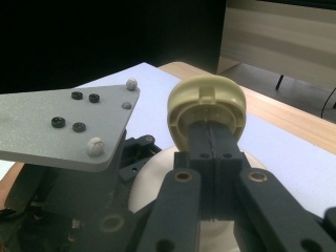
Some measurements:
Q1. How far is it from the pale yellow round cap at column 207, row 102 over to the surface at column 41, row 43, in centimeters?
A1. About 69.2 cm, straight-line.

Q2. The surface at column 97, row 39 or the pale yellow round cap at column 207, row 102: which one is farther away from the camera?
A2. The surface at column 97, row 39 is more distant.

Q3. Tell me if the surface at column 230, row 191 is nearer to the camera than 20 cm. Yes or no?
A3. yes

